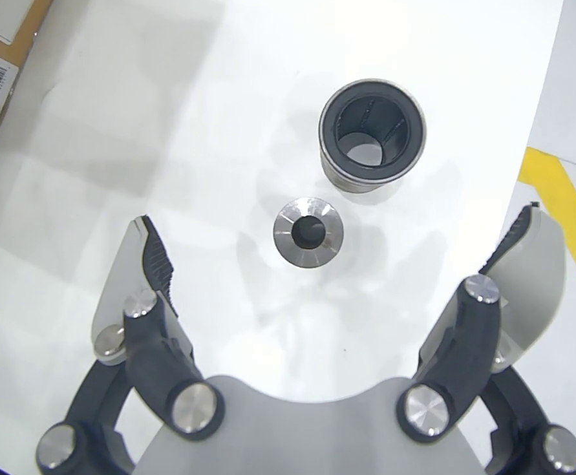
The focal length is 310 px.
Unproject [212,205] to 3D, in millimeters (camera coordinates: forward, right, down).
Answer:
(226, -55, -23)

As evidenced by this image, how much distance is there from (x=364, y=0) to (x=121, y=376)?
254 mm

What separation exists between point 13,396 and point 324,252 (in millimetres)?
274

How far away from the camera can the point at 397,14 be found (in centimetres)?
19.5

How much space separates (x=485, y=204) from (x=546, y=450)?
0.566ft

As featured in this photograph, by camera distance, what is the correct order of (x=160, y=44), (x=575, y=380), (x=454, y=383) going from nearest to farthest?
(x=454, y=383), (x=160, y=44), (x=575, y=380)

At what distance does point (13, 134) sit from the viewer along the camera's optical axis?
24.2cm

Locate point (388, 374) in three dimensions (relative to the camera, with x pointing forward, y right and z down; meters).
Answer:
(0.220, 0.069, 0.096)

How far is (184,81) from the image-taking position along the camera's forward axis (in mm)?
221

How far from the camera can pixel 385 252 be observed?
21.2 centimetres

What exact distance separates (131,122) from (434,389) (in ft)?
0.82

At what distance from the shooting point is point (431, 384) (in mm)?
65

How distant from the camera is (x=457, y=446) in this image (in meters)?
0.06

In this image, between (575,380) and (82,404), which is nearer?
(82,404)

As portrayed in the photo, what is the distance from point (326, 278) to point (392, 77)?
150mm

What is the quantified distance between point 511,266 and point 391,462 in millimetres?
62

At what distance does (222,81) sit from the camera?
0.713 feet

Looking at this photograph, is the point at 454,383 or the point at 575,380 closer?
the point at 454,383

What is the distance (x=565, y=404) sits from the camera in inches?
30.74

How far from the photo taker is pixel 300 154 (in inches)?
8.45

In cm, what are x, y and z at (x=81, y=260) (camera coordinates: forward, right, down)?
(24.3, -15.2, 1.6)

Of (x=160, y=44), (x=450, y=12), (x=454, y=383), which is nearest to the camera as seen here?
(x=454, y=383)

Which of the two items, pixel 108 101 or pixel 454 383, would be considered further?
pixel 108 101
